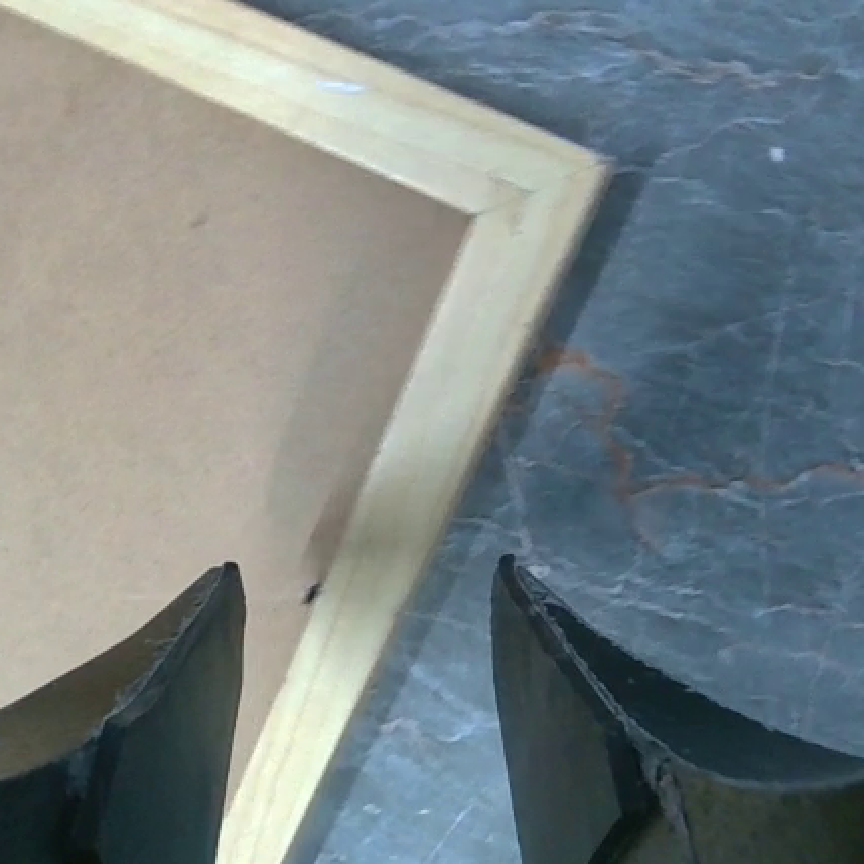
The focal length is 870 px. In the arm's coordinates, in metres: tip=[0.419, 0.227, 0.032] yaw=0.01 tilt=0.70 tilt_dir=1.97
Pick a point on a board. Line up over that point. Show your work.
Board: pixel (99, 262)
Where the gripper would land: (395, 553)
Offset right in the image ≈ -0.058 m
Offset up in the image ≈ 0.054 m
Image right, in the arm's axes = (cos(yaw), sin(yaw)) = (cos(0.01), sin(0.01)) = (1.000, 0.010)
Image up, in the arm's axes = (-sin(yaw), cos(yaw)) = (-0.010, 1.000)
Move = offset right · image right + offset up · image up = -0.058 · (1.000, 0.010) + 0.054 · (-0.010, 1.000) = (-0.059, 0.053) m
New position = tip + move = (0.419, 0.227) + (-0.059, 0.053) = (0.360, 0.280) m
Length of the move = √((-0.059)² + 0.053²) = 0.079 m
Lined up before the move (within 0.02 m)? 0.079 ≥ 0.02, so no
